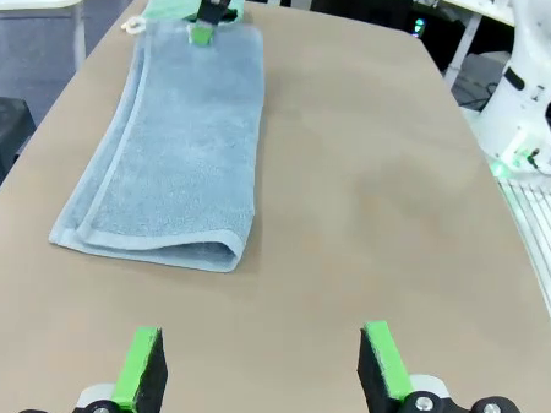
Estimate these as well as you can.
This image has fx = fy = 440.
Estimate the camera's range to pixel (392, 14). Depth: 178.9 centimeters.
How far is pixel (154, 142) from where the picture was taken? Close to 48.7 centimeters.
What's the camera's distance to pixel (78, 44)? Depth: 112.8 centimeters.
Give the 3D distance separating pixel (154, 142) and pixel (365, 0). Roughly 157.7 centimeters.
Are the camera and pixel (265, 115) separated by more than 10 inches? yes
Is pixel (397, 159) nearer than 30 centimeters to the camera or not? no
